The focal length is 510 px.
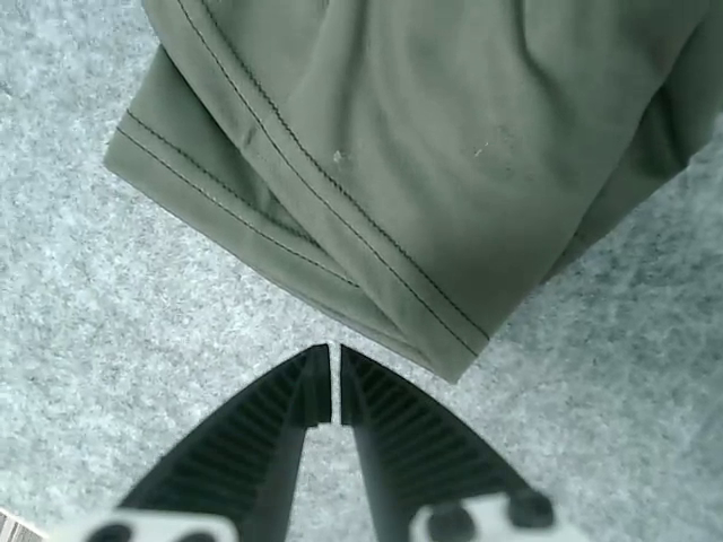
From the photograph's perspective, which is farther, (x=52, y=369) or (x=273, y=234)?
(x=52, y=369)

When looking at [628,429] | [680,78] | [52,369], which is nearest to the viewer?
[680,78]

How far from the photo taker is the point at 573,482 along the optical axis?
173mm

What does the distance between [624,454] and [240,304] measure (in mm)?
140

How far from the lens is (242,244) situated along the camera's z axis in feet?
0.559

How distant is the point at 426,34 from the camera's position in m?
0.152

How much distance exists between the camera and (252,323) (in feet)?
0.598

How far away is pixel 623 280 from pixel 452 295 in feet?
0.177

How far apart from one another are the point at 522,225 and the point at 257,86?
9.4 centimetres

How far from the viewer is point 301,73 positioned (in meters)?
0.161

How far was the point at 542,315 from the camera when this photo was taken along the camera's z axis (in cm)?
16.7

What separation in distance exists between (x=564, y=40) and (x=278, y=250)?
10.7 centimetres

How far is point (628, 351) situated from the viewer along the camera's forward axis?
16.5 cm

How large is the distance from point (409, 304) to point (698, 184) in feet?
0.310

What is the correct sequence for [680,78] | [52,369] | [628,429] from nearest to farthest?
[680,78]
[628,429]
[52,369]

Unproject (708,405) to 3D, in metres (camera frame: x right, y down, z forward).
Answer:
(0.112, 0.043, 0.164)

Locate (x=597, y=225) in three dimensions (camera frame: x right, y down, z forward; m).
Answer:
(0.072, -0.014, 0.156)

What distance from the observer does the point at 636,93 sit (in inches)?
5.65

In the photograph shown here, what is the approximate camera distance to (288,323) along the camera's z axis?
18.0 centimetres

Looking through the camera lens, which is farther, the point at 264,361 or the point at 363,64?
the point at 264,361

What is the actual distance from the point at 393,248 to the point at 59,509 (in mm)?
173

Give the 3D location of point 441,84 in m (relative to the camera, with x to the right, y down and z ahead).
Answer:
(0.024, -0.057, 0.154)
